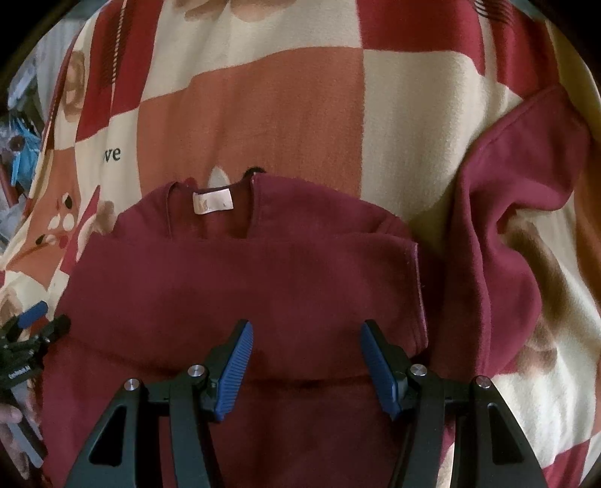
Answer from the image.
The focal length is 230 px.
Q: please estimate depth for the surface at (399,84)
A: approx. 11.9 cm
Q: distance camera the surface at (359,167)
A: approx. 15.7 cm
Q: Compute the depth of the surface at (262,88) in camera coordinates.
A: approx. 14.8 cm
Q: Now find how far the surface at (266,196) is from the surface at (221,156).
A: approx. 6.2 cm
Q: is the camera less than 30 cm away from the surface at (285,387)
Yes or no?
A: yes
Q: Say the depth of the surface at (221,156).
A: approx. 18.4 cm
